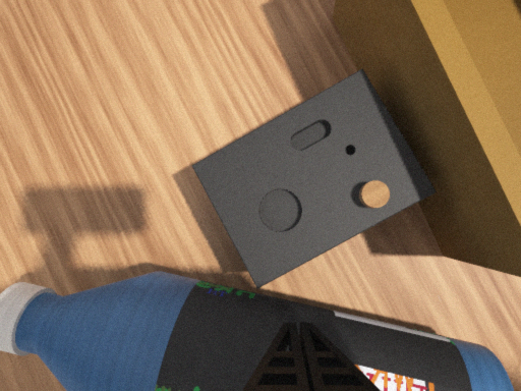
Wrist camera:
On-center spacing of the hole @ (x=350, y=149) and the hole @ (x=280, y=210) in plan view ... 0.04 m
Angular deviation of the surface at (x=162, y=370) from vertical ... 76°
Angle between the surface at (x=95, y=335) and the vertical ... 55°
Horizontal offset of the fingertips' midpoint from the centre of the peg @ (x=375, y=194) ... 0.05 m
